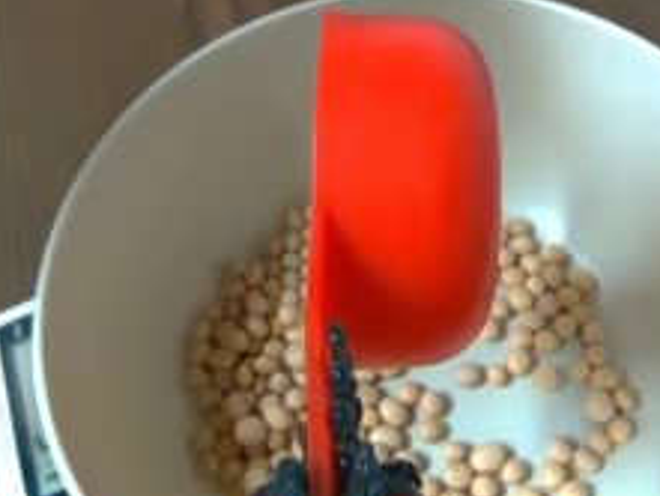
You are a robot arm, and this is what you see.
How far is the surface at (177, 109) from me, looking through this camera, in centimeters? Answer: 24.6 centimeters.
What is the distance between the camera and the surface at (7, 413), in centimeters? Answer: 29.4 centimeters.
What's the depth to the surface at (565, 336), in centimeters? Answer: 26.3 centimeters.
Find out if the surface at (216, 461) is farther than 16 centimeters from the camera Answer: Yes.
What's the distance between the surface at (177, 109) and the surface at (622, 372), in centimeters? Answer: 13.4 centimeters.
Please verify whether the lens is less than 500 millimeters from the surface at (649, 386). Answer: Yes.
